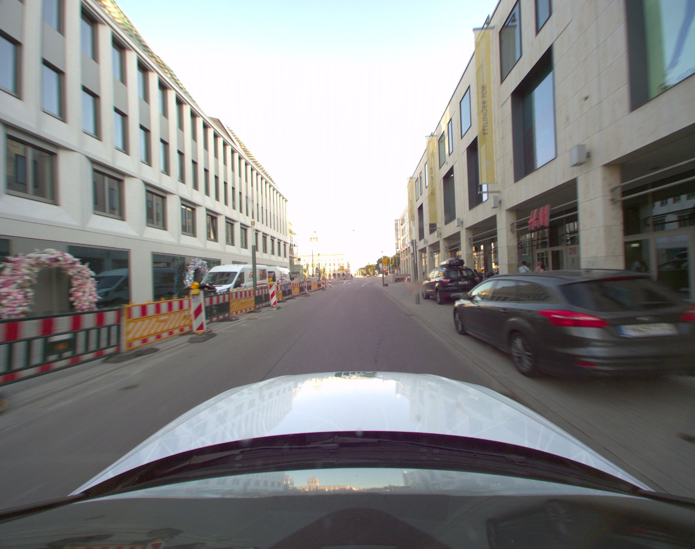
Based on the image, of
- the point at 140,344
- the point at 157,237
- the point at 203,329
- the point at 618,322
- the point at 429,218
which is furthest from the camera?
the point at 429,218

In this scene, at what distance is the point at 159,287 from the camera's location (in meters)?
16.9

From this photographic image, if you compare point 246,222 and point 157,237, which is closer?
point 157,237

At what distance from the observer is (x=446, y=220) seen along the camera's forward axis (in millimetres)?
21601

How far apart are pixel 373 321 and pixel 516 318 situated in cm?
531

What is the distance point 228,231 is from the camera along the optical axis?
22.3 m

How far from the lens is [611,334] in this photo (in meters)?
3.00

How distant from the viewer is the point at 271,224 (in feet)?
105

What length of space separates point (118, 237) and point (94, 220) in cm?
107

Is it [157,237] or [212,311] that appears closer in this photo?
[212,311]

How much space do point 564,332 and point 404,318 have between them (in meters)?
6.23

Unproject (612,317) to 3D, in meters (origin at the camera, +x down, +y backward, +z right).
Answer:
(0.50, -2.95, 2.95)

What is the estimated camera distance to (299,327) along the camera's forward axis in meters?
7.88

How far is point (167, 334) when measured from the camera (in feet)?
21.6

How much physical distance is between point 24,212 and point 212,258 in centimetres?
1040

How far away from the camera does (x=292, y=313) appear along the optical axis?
11.2 m

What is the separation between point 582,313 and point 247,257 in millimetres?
25052

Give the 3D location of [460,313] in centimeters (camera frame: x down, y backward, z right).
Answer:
(98, -639, 265)

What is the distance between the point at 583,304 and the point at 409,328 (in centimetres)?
480

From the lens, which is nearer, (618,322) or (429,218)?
(618,322)

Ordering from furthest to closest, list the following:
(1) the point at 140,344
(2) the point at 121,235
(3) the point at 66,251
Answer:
(2) the point at 121,235, (3) the point at 66,251, (1) the point at 140,344

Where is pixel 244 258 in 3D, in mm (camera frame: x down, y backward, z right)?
(-1337, -24019, -9914)

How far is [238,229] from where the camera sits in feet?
75.6
